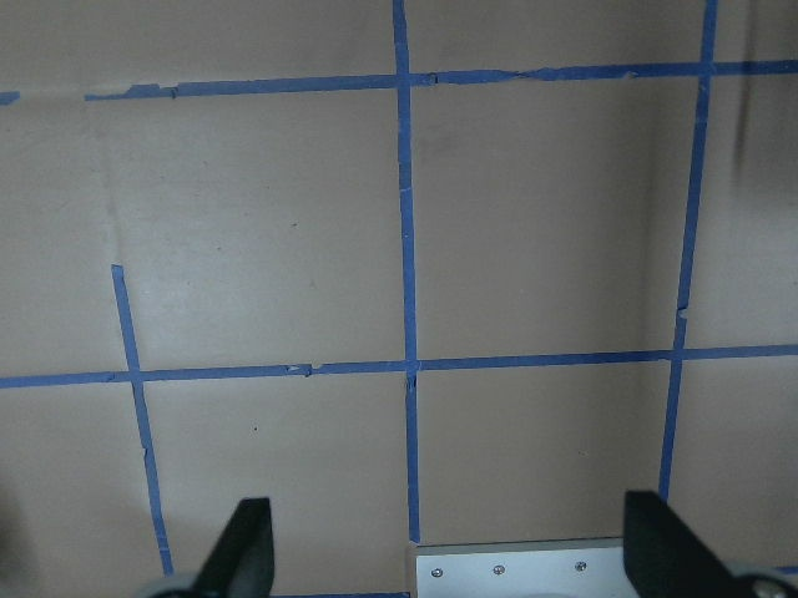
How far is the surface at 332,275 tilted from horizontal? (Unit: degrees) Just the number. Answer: 0
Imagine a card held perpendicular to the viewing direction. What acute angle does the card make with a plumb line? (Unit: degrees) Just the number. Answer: 74
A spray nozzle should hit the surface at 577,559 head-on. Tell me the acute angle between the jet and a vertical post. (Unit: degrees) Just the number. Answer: 0
